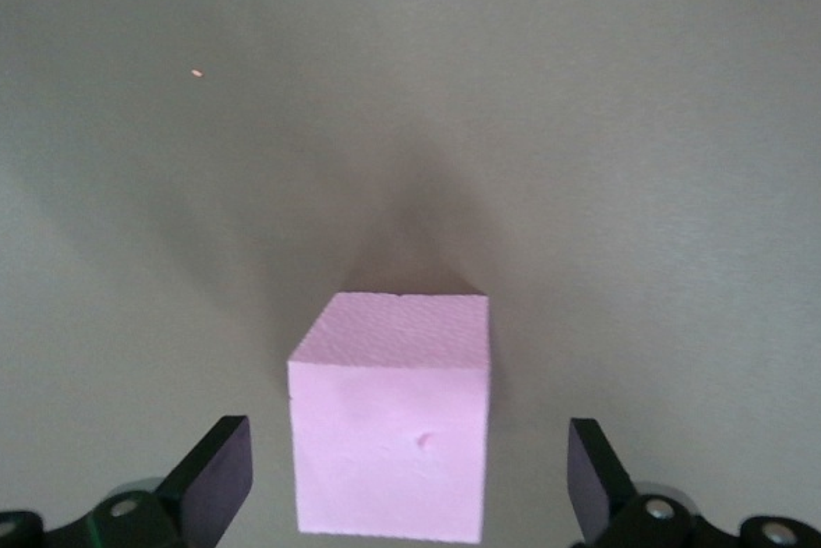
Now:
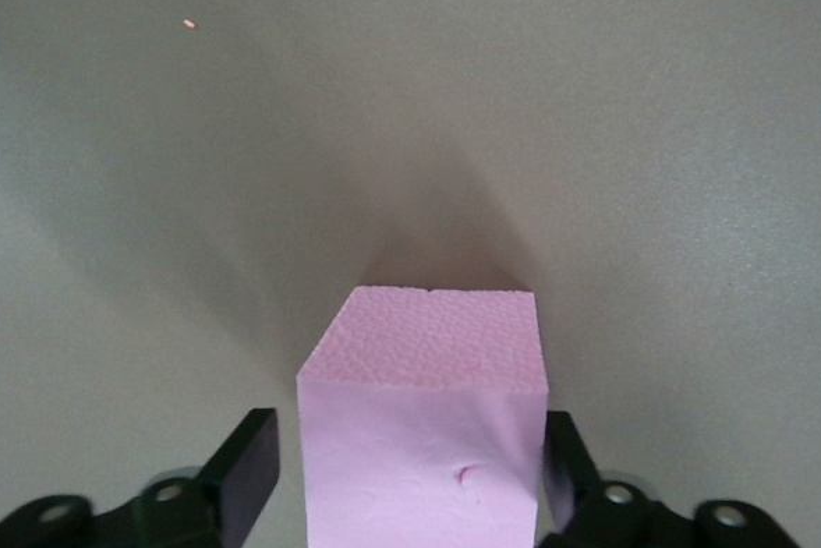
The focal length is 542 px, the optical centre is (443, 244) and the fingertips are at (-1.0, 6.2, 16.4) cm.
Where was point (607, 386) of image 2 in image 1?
[552, 375]
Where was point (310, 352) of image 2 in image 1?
[298, 343]
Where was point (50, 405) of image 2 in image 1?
[53, 393]
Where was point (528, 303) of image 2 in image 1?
[482, 304]
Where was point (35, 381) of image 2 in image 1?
[39, 371]
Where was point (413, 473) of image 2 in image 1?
[383, 440]
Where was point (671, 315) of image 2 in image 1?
[612, 314]
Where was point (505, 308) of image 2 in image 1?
[461, 309]
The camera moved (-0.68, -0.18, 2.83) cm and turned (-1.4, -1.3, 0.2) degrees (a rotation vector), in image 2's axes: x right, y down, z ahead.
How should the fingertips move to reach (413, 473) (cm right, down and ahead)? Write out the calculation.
Match in image 1: (383, 440)
Lens distortion: small
With the camera's turn undone = (383, 440) rotated by (1.4, 1.3, -0.2) degrees = (397, 425)
Shift in y = 425 - 473 = -48 px
Pixels from centre = 425 - 244 = 181 px
Depth = (focal length * move down - pixels from centre * move ahead) / shift = (542 * (-0.18) - 181 * 2.83) / (-48) = (-97.56 - 512.23) / (-48) = -609.79 / (-48) = 12.7 cm
Right of the camera = (x - centre x) * depth / focal length = (413 - 443) * 12.7 / 542 = -0.7 cm
Down from the camera = (y - centre y) * depth / focal length = (473 - 244) * 12.7 / 542 = 5.4 cm
From the fingertips = (right, down, depth) - fingertips = (-0.7, 5.4, 12.7) - (-1.0, 6.2, 16.4) = (0.3, -0.8, -3.7) cm
If I closed now, would that point be between the fingertips? maybe
